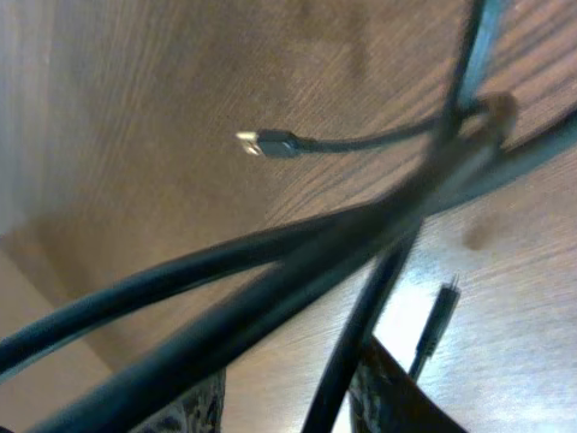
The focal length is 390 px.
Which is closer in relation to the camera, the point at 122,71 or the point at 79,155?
the point at 122,71

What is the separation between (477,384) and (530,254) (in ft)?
0.377

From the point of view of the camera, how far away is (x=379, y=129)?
204 millimetres

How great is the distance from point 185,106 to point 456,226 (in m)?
0.195

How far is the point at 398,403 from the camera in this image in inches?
2.42

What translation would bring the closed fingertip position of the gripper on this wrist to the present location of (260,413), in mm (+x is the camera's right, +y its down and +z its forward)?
(-35, 219, 407)

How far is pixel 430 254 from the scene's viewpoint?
0.228 m

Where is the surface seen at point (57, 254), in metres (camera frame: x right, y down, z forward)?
(-0.383, 0.063, 0.636)

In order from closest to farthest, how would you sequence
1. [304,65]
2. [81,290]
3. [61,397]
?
[304,65], [81,290], [61,397]

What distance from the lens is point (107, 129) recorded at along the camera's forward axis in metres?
0.350

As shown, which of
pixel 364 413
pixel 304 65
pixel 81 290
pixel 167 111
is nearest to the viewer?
pixel 364 413

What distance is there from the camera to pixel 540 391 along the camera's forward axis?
0.236 m

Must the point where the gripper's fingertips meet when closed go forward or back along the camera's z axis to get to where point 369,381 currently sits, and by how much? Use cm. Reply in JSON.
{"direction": "back", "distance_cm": 2.7}

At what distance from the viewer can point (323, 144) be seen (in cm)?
22.9

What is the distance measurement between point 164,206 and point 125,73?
122 mm

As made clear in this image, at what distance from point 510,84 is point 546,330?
135 mm

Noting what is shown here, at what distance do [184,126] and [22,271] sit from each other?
774 millimetres

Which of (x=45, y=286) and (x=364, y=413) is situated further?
(x=45, y=286)

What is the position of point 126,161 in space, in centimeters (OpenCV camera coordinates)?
(-15.1, -5.1, 36.0)

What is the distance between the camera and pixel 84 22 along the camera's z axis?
0.290m

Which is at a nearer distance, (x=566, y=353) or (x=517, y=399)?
(x=566, y=353)

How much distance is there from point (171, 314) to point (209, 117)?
12.40 inches

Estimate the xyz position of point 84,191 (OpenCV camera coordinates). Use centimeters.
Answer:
(-23.7, -2.9, 44.7)

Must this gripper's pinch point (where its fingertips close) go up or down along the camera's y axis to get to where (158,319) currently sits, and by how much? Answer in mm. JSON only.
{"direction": "down", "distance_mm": 106}

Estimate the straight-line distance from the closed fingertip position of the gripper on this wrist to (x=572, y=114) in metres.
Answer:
0.150

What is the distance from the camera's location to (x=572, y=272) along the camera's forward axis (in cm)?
18.8

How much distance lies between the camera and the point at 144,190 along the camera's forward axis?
368 mm
